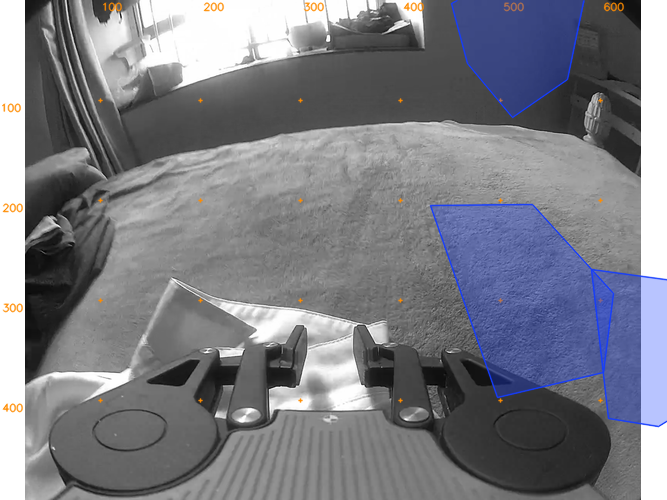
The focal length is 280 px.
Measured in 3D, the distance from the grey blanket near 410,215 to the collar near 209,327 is 0.208 m.
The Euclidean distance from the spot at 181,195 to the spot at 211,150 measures 0.189 m.
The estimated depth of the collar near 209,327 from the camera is 0.179 m.
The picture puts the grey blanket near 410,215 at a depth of 0.276 m.
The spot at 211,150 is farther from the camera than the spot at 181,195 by 0.136 m.
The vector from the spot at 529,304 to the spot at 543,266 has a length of 0.051 m.
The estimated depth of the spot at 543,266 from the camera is 0.204 m.
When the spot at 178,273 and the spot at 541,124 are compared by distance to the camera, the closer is the spot at 178,273.
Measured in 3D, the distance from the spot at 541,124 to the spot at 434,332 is 1.397 m.
